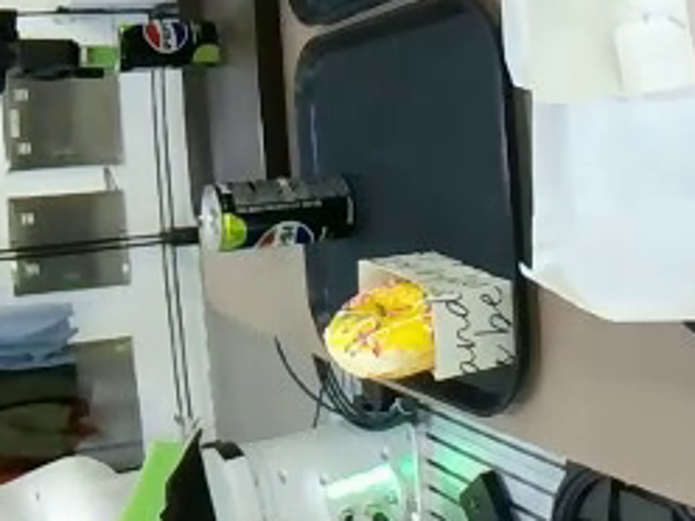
### Grasp planning: width of the yellow donut?
5.2 centimetres

### What's the depth of the yellow donut in this frame?
58.8 centimetres

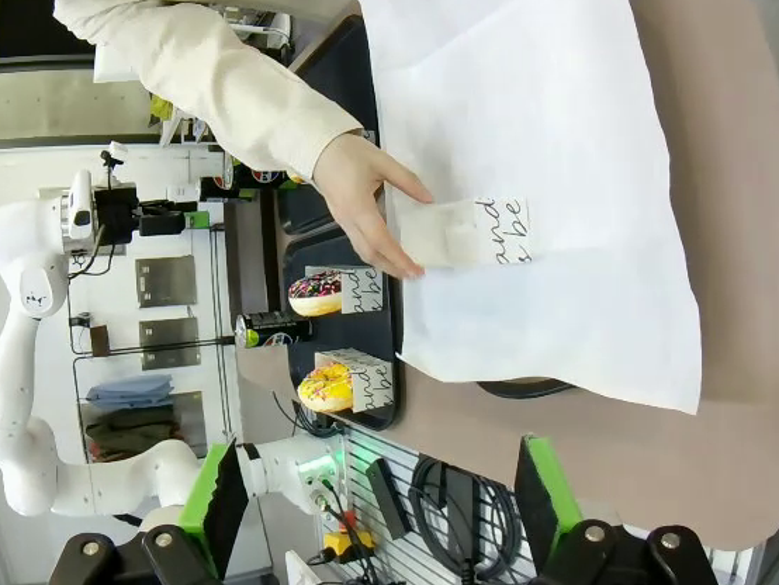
### What's the depth of the white paper near (371,373) in this frame?
57.1 centimetres

